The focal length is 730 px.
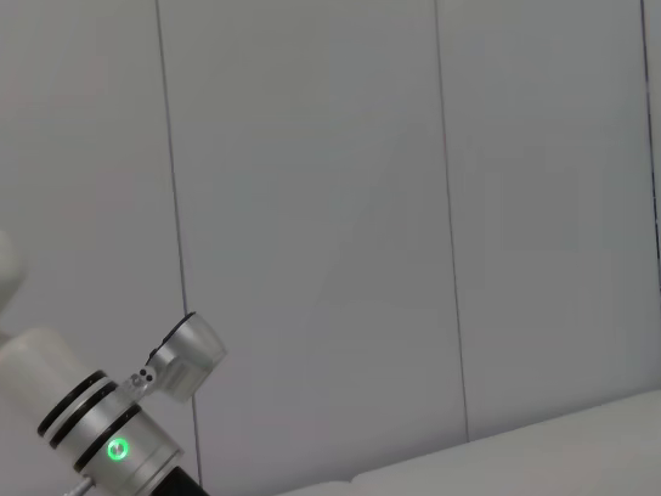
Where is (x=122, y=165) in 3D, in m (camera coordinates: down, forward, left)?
(-0.089, 0.799, 0.225)

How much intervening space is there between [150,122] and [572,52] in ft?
2.031

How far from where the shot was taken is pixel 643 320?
112.6cm

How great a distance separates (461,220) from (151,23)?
0.463 m

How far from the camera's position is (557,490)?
2.688ft

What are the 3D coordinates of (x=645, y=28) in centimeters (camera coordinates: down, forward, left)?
(-33.3, 111.7, -47.8)

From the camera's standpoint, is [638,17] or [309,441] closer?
[309,441]

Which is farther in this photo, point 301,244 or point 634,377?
point 634,377

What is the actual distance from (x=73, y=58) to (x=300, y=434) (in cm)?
49.9

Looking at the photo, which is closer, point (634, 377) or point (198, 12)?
point (198, 12)

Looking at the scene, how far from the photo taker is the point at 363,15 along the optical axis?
0.919 m

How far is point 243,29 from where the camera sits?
0.853 metres

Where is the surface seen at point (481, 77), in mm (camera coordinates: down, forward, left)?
(-232, 996, -206)

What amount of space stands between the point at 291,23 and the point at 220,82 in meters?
0.116

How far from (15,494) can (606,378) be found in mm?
806

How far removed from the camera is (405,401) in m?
0.957

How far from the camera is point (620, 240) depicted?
3.623 ft

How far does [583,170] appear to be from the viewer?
1073 millimetres

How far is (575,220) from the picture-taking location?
106.9 cm

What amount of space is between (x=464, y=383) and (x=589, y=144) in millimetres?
398

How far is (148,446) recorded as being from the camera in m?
0.499
